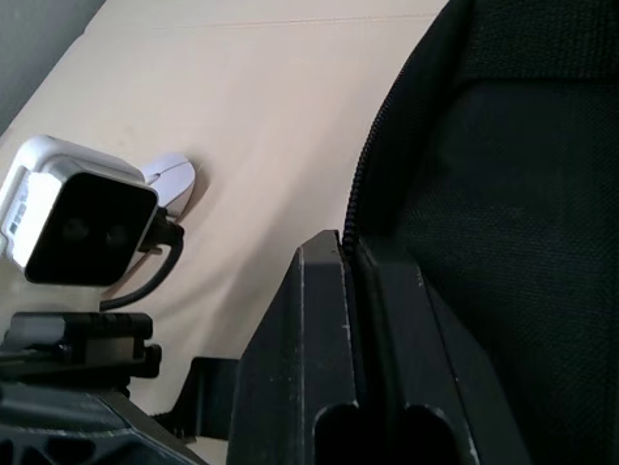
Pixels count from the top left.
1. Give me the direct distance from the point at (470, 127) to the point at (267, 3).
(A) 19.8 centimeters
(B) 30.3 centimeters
(B) 30.3 centimeters
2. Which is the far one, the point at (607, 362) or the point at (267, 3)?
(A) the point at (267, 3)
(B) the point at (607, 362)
(A) the point at (267, 3)
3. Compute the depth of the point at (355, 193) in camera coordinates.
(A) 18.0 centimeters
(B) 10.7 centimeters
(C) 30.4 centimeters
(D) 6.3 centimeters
(B) 10.7 centimeters
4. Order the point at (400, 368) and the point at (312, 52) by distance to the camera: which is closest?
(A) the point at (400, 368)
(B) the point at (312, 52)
(A) the point at (400, 368)
